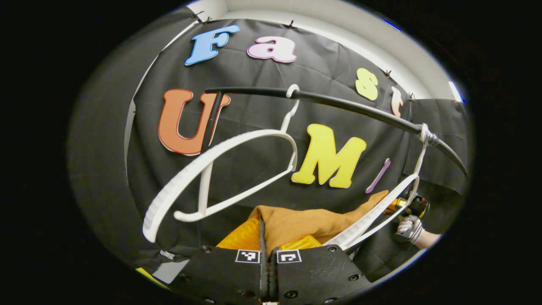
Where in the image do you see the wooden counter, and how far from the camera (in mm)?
Not visible
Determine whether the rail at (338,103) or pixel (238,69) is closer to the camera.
The rail at (338,103)
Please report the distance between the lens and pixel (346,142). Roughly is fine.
537mm
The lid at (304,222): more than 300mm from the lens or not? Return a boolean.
No lid in this image
